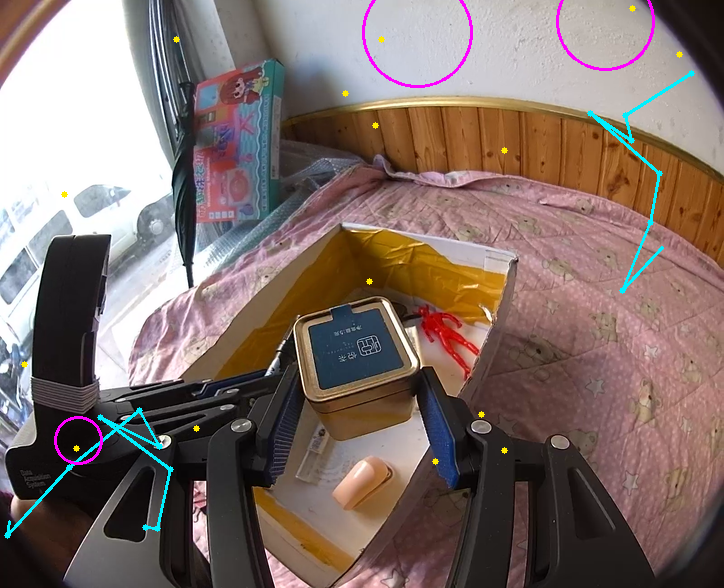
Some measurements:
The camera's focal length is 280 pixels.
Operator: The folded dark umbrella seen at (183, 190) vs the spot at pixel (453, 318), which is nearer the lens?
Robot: the spot at pixel (453, 318)
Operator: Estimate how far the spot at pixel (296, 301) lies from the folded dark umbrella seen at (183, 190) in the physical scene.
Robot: 53.9 centimetres
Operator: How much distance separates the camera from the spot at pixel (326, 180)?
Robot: 66.3 centimetres
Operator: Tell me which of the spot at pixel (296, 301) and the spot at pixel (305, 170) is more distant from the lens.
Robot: the spot at pixel (305, 170)
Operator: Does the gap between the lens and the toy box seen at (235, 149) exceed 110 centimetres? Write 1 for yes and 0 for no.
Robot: 0
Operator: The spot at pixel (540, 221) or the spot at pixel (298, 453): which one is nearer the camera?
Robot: the spot at pixel (298, 453)
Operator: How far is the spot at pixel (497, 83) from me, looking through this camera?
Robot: 38.0 centimetres
